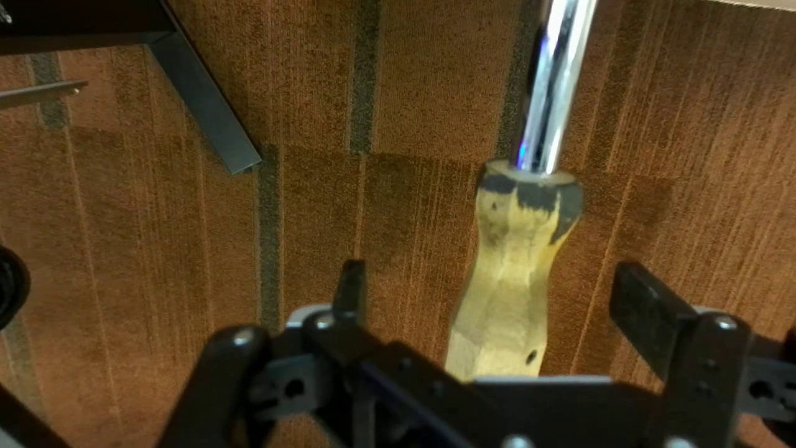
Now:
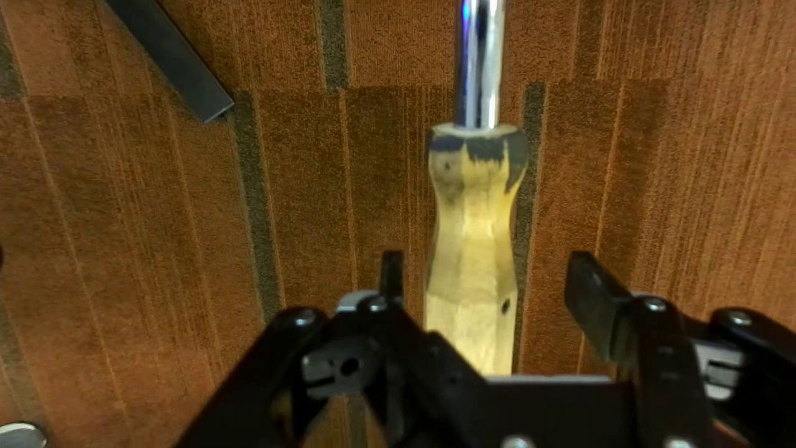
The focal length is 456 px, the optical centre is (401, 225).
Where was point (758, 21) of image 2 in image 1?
[766, 137]
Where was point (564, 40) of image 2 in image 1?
[579, 135]
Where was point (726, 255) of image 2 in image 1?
hidden
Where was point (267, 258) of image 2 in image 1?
[273, 295]
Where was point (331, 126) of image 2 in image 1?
[349, 184]
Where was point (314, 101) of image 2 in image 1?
[336, 161]
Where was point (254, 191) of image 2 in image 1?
[268, 233]
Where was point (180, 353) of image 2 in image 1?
[179, 371]
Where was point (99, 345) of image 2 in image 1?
[104, 355]
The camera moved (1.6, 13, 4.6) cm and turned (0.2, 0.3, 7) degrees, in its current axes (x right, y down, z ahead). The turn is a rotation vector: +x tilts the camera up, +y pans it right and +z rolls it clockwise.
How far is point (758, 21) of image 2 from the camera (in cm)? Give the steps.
Same point in image 1: (766, 137)
Lens distortion: small
Corrected for the turn = (766, 137) rotated by (-0.2, -0.3, -7) degrees = (749, 96)
Shift in y = 96 − 21 = 75 px
Pixels from centre = 96 − 225 = -129 px
Depth = (focal length × move down − pixels from centre × move ahead) / shift = (456 × 13 − (-129) × 4.6) / 75 = (5928 − (-593.4)) / 75 = 6521.4 / 75 = 87.0 cm
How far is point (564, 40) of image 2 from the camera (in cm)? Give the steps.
Same point in image 1: (579, 135)
Lens distortion: small
Corrected for the turn = (579, 135) rotated by (-0.2, -0.3, -7) degrees = (564, 116)
Shift in y = 116 − 40 = 76 px
Pixels from centre = 116 − 225 = -109 px
Depth = (focal length × move down − pixels from centre × move ahead) / shift = (456 × 13 − (-109) × 4.6) / 76 = (5928 − (-501.4)) / 76 = 6429.4 / 76 = 84.6 cm
